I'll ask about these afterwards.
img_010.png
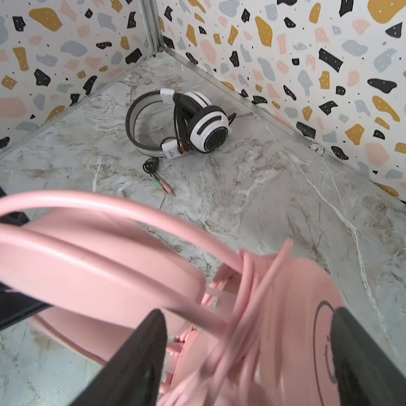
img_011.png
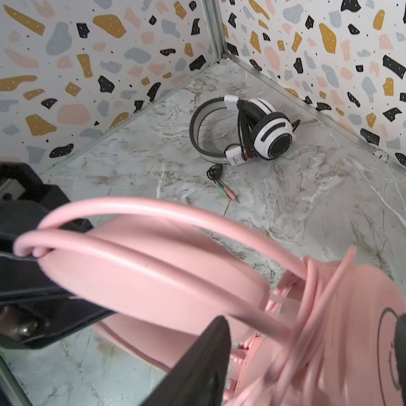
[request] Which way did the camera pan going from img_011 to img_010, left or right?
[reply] Right.
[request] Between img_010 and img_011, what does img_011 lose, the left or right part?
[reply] Right.
